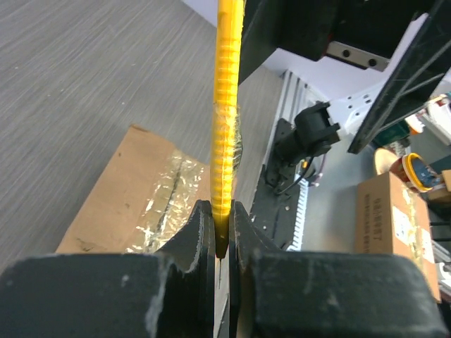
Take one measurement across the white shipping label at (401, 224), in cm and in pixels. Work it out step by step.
Real span ≈ 7.8 cm
Edges: (399, 209), (404, 244)
Span in the image = √((404 − 399)² + (244 − 209)²) = 35 px
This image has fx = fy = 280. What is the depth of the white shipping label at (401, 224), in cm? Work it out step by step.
Depth = focal length × real span ÷ span in the image = 280 × 7.8 ÷ 35 = 62.4 cm
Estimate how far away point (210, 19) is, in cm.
70.8
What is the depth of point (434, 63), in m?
0.163
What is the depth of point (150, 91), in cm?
51.2
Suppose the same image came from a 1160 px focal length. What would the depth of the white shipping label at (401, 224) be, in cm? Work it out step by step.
Depth = focal length × real span ÷ span in the image = 1160 × 7.8 ÷ 35 = 258.5 cm
